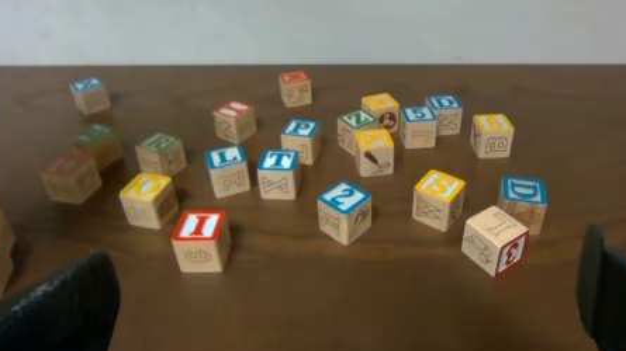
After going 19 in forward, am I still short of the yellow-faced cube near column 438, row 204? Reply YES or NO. NO
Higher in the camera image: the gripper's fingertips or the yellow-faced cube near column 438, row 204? In the camera image, the yellow-faced cube near column 438, row 204 appears higher than the gripper's fingertips.
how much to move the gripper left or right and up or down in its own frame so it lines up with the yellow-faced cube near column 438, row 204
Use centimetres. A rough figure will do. It's 7 cm to the right and 12 cm down in the gripper's frame.
